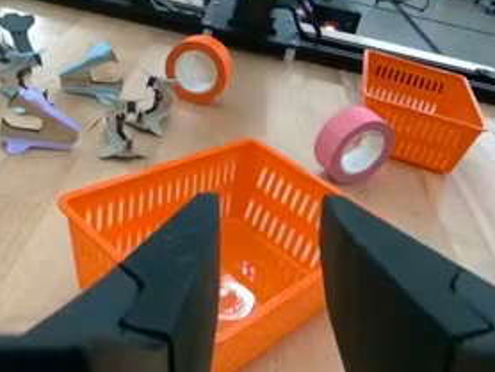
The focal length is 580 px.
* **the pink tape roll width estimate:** 2.3 in
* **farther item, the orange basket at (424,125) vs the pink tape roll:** the orange basket
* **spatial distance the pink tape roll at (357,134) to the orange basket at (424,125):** 4.1 in
